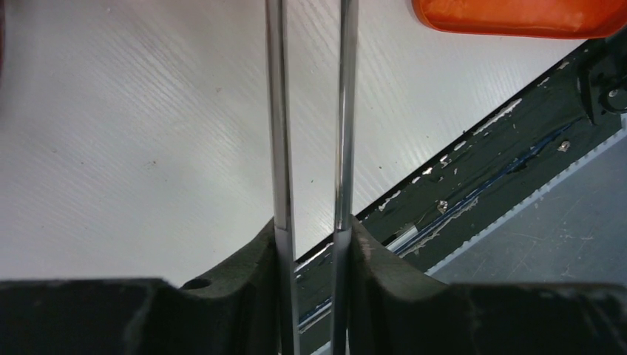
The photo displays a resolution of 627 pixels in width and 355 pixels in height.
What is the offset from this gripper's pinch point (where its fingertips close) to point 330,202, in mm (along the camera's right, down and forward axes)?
(12, 1, 114)

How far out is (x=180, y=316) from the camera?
0.040m

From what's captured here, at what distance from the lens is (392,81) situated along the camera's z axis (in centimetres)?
22.4

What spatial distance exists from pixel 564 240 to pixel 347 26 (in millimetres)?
379

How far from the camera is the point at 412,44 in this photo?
214 millimetres

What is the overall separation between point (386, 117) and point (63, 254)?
0.820 feet

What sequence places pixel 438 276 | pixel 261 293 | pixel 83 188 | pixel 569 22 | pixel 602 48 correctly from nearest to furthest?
1. pixel 261 293
2. pixel 83 188
3. pixel 569 22
4. pixel 602 48
5. pixel 438 276

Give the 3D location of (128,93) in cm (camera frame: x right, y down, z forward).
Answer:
(-10.9, -4.9, 18.2)

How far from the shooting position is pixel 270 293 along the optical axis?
9.0 centimetres

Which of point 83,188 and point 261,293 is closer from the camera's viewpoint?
point 261,293

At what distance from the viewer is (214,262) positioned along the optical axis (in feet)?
0.857

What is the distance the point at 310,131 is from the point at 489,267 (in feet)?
0.935

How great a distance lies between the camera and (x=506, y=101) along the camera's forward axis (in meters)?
0.262

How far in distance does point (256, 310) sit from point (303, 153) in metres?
0.171

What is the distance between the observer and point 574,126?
292mm

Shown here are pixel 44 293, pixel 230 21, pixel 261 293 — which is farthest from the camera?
pixel 230 21

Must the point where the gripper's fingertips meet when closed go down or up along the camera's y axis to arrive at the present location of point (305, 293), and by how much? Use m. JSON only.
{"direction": "down", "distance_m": 0.092}

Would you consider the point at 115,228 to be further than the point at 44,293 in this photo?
Yes

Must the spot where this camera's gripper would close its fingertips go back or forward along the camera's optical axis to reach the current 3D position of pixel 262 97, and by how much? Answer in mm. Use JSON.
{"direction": "forward", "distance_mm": 55}

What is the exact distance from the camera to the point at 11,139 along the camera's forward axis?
0.178 meters

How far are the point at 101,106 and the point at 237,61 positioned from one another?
82 millimetres

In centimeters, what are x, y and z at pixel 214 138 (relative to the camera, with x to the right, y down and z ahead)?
(-6.9, -2.6, 20.9)

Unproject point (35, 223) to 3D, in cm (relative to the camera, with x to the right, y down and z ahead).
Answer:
(-18.3, 2.9, 20.5)

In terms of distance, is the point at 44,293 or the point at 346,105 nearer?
the point at 44,293

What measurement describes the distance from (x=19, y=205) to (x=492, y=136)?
34.8cm

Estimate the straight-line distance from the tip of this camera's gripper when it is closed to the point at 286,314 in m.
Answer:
0.047

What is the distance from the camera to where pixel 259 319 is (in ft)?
0.236
